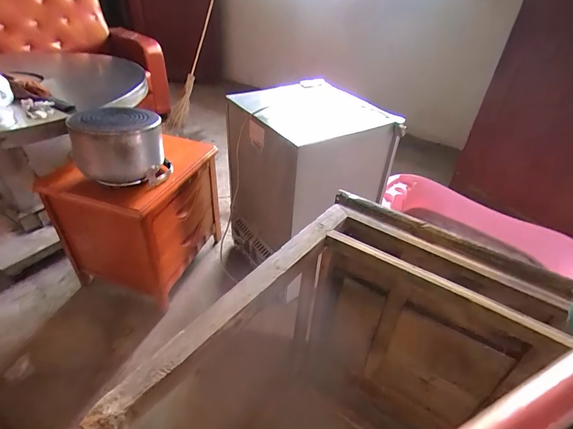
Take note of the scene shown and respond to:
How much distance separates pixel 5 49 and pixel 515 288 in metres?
2.762

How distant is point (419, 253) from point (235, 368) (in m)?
0.795

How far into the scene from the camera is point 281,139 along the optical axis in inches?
38.60

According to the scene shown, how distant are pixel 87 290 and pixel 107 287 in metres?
0.074

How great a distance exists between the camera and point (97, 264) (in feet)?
4.075

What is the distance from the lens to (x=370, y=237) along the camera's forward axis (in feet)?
2.415

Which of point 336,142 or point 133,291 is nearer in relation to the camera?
point 336,142

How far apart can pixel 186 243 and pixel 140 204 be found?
0.280 meters

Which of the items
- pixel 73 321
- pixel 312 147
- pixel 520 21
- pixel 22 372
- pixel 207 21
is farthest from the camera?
pixel 207 21

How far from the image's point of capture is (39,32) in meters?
2.081

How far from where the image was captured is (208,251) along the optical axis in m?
1.495

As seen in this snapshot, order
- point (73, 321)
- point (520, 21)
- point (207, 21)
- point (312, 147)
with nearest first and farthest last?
point (312, 147)
point (73, 321)
point (520, 21)
point (207, 21)

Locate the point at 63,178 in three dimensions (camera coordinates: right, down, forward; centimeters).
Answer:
(-68.9, -11.2, 106.0)

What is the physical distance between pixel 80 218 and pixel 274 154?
701 millimetres

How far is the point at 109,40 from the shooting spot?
2.295 meters

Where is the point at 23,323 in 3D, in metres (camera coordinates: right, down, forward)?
(-0.934, 0.388, 1.221)

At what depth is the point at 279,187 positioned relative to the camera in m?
1.203

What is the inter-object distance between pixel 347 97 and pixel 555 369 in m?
1.172

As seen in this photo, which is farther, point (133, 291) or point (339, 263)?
point (133, 291)

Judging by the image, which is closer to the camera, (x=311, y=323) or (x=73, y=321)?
(x=311, y=323)

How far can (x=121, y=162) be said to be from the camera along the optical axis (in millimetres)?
1002

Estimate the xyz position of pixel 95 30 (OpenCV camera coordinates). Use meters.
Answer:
(-1.263, -1.218, 2.273)

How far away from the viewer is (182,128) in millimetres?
2437
